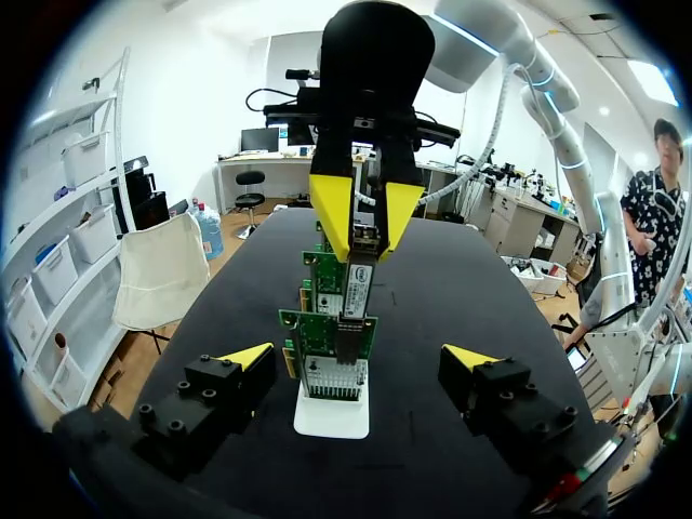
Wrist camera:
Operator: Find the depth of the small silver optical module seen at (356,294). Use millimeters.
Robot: The camera is 120 mm from the small silver optical module seen at (356,294).
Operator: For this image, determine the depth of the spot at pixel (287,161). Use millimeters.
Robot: 2217 mm, roughly.
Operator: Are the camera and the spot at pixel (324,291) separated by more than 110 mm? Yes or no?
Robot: Yes.
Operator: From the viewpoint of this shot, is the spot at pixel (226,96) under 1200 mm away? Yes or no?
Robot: No.
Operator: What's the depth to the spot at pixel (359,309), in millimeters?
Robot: I'd estimate 124 mm.
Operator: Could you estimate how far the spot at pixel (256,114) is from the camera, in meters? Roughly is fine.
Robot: The camera is 2.43 m from the spot at pixel (256,114).
